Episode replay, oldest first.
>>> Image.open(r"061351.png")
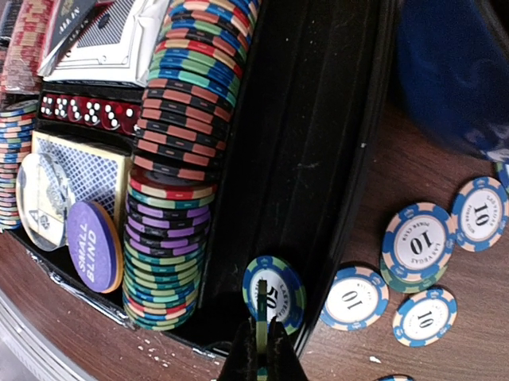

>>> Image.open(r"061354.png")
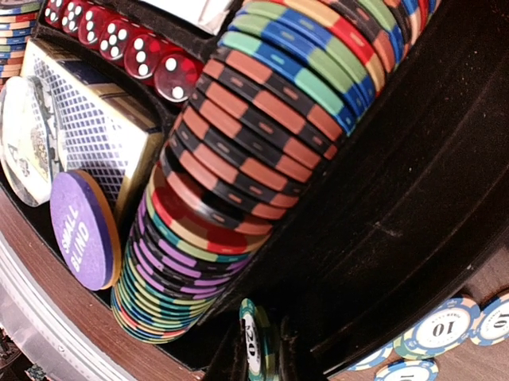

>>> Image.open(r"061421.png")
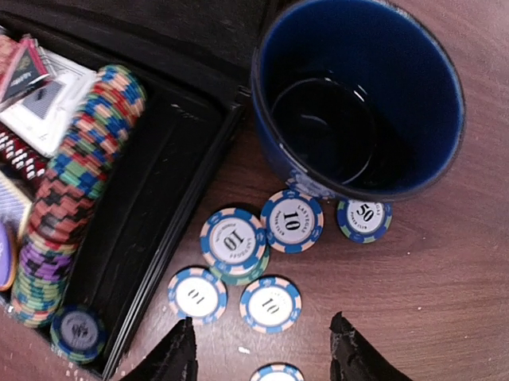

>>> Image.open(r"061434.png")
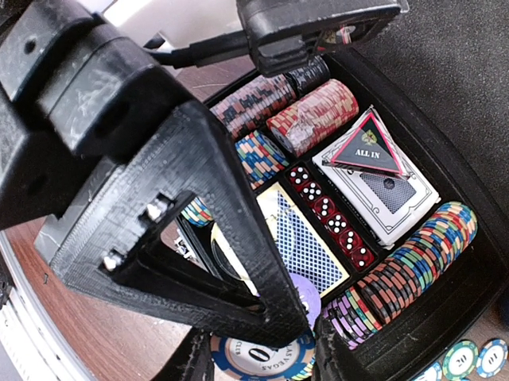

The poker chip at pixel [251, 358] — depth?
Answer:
About 8.7 cm
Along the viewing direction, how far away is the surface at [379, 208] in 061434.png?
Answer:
About 18.6 cm
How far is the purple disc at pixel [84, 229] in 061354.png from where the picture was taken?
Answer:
About 7.8 cm
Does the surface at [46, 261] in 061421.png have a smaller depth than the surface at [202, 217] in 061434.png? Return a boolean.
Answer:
True
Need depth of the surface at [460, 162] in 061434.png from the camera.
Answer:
About 17.6 cm
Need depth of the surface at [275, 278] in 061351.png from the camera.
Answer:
About 11.6 cm
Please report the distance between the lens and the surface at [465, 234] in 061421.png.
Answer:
About 17.0 cm
